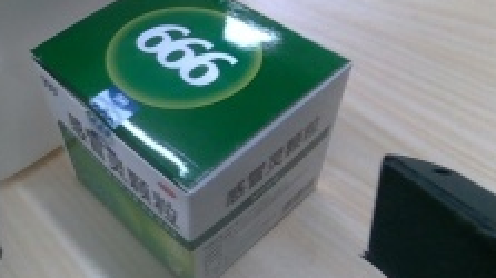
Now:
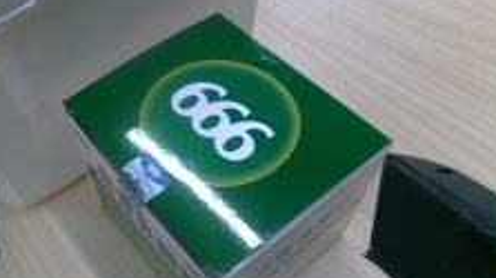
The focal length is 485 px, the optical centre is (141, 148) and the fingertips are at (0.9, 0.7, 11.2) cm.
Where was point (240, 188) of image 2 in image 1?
[207, 107]
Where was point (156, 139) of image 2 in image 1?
[123, 73]
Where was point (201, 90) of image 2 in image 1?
[165, 31]
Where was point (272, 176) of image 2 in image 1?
[237, 95]
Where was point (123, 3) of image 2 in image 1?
out of view
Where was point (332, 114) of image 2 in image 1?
[292, 43]
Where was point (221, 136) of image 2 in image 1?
[186, 66]
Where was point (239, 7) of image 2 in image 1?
out of view
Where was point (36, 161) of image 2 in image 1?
[7, 127]
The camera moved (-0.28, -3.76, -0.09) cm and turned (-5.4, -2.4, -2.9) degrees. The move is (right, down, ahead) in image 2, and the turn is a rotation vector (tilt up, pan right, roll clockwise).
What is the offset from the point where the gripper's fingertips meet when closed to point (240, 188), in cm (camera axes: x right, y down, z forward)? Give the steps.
Match in image 1: (207, 107)
Lens distortion: small
Without the rotation = (207, 107) rotated by (5.4, 2.4, 2.9) degrees = (232, 64)
Shift in y = 64 - 188 = -124 px
Pixels from centre = 64 - 148 = -84 px
Depth = (focal length × move down - pixels from centre × move ahead) / shift = (485 × (-3.76) - (-84) × (-0.09)) / (-124) = (-1823.6 - 7.56) / (-124) = -1831.16 / (-124) = 14.8 cm
Right of the camera = (x - centre x) × depth / focal length = (240 - 141) × 14.8 / 485 = 3.0 cm
Down from the camera = (y - centre y) × depth / focal length = (188 - 148) × 14.8 / 485 = 1.2 cm
From the fingertips = (right, down, depth) - fingertips = (3.0, 1.2, 14.8) - (0.9, 0.7, 11.2) = (2.1, 0.5, 3.6) cm
Between the fingers? no
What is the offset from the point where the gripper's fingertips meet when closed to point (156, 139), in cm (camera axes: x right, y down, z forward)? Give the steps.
Match in image 1: (123, 73)
Lens distortion: small
Without the rotation = (123, 73) rotated by (5.4, 2.4, 2.9) degrees = (148, 25)
Shift in y = 25 - 139 = -114 px
Pixels from centre = 25 - 148 = -123 px
Depth = (focal length × move down - pixels from centre × move ahead) / shift = (485 × (-3.76) - (-123) × (-0.09)) / (-114) = (-1823.6 - 11.07) / (-114) = -1834.67 / (-114) = 16.1 cm
Right of the camera = (x - centre x) × depth / focal length = (156 - 141) × 16.1 / 485 = 0.5 cm
Down from the camera = (y - centre y) × depth / focal length = (139 - 148) × 16.1 / 485 = -0.3 cm
From the fingertips = (right, down, depth) - fingertips = (0.5, -0.3, 16.1) - (0.9, 0.7, 11.2) = (-0.4, -1.0, 4.9) cm
Between the fingers? no
